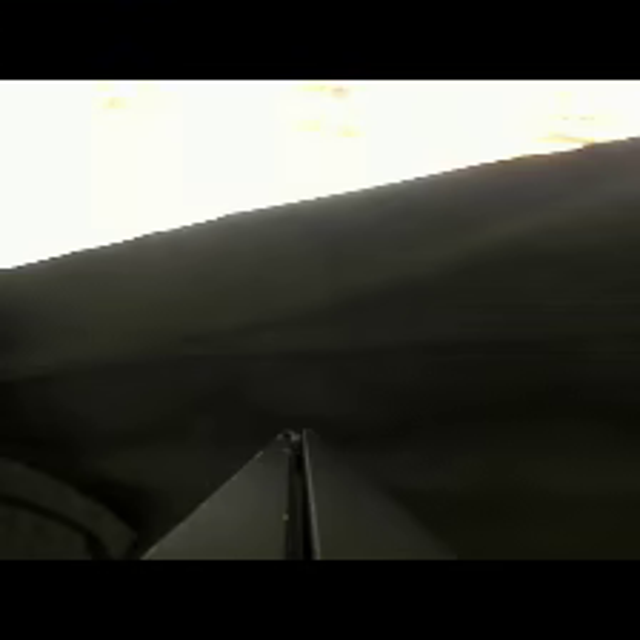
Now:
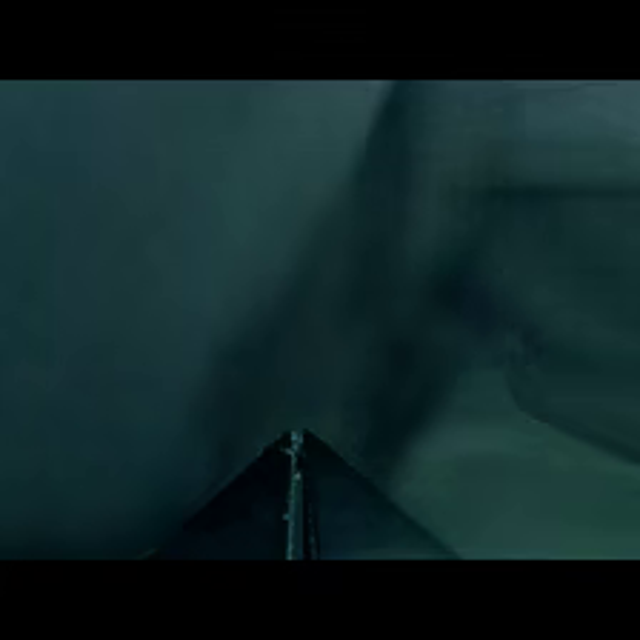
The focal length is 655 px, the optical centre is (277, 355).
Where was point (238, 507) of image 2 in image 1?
on the gripper
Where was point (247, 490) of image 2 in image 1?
on the gripper
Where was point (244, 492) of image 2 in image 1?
on the gripper
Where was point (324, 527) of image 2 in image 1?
on the gripper
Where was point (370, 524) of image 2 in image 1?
on the gripper
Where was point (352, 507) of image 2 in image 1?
on the gripper
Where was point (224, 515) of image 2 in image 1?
on the gripper
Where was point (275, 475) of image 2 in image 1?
on the gripper
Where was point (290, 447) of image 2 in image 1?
on the gripper
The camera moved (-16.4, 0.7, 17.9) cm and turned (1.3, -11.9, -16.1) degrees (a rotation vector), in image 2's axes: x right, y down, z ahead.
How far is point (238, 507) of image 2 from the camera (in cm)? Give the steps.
In image 1: it moves with the camera, so can't triangulate
Estimated depth ~ 12.0 cm
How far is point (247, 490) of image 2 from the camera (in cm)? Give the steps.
In image 1: it moves with the camera, so can't triangulate
Estimated depth ~ 12.9 cm
